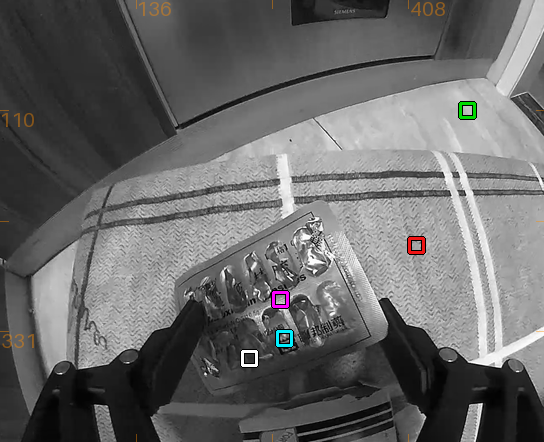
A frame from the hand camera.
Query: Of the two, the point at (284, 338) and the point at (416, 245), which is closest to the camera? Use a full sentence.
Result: Looking at the point at (284, 338) and the point at (416, 245), the camera sits closer to the point at (284, 338).
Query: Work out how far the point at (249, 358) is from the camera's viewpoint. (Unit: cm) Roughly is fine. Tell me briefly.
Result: The point at (249, 358) sits 10 cm from the camera.
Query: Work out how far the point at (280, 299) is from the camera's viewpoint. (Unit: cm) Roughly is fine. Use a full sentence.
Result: Along the camera's viewing axis, the point at (280, 299) is 10 cm out.
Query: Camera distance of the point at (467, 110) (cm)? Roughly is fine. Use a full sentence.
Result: The z-distance from the camera to the point at (467, 110) is 50 cm.
